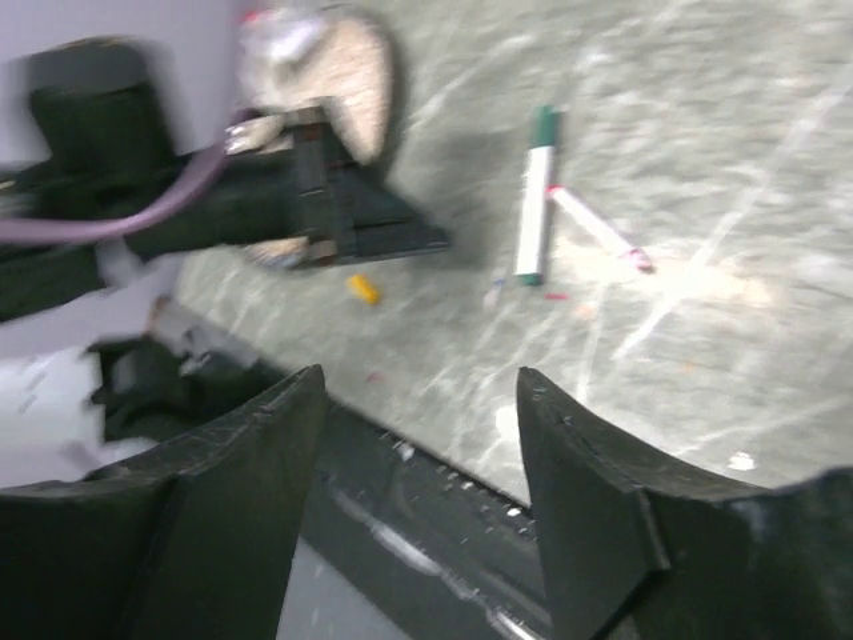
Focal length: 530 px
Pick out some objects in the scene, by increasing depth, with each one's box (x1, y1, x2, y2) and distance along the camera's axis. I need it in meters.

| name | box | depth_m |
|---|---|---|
| red and white marker | [548, 185, 654, 273] | 0.337 |
| green and white marker | [514, 105, 557, 285] | 0.345 |

